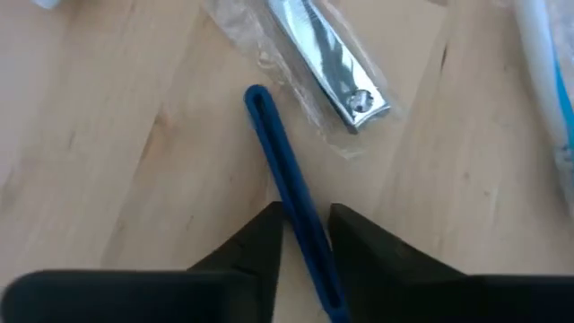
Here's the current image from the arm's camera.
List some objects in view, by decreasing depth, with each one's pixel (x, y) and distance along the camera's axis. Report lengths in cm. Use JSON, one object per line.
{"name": "clear plastic bag", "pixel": [256, 28], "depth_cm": 10.9}
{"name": "silver nail clipper", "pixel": [357, 99], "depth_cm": 10.3}
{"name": "clear plastic bag", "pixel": [546, 27], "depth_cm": 10.2}

